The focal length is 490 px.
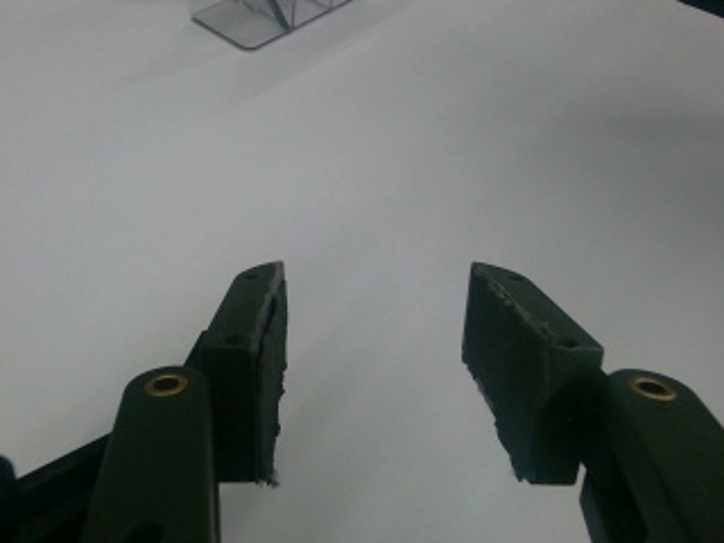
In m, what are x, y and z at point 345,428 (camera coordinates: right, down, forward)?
(-0.007, 0.061, 0.189)

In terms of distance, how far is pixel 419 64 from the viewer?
33.8 cm

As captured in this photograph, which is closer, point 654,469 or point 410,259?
point 654,469

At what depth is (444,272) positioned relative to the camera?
24.0 cm

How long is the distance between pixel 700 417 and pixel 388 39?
0.342 metres

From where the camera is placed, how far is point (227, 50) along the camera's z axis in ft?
1.033

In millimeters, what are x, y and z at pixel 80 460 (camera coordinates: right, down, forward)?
(-37, 25, 62)

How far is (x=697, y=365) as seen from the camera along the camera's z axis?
0.767 ft

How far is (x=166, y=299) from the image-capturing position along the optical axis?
0.680 feet

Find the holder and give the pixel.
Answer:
(268, 16)

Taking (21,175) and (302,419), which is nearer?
(302,419)

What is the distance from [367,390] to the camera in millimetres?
200

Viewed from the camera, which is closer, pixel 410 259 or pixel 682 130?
pixel 410 259

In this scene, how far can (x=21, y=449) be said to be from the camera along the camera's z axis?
16.5cm

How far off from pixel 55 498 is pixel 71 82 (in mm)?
288

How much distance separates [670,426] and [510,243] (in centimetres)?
20.3

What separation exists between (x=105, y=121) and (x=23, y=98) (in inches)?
1.94

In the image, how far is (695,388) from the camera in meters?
0.226
